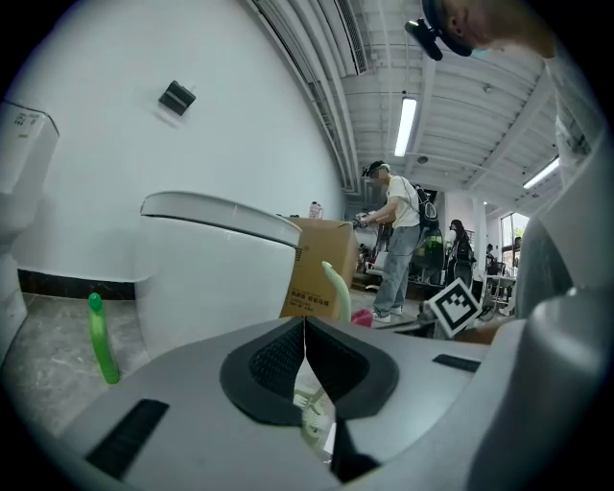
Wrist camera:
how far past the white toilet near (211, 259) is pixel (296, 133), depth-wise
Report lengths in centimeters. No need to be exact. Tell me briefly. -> Something like 119 cm.
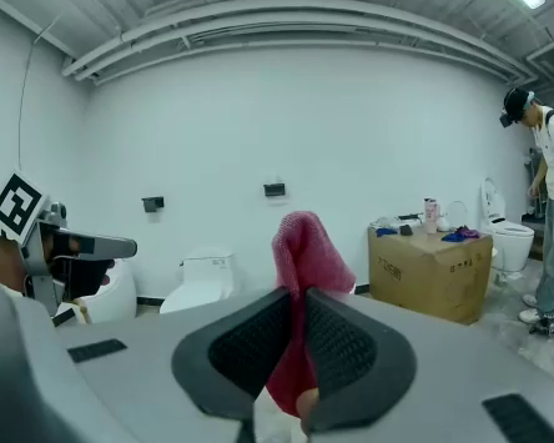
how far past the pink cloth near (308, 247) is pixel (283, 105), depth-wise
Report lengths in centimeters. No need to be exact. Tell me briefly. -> Something like 125 cm.
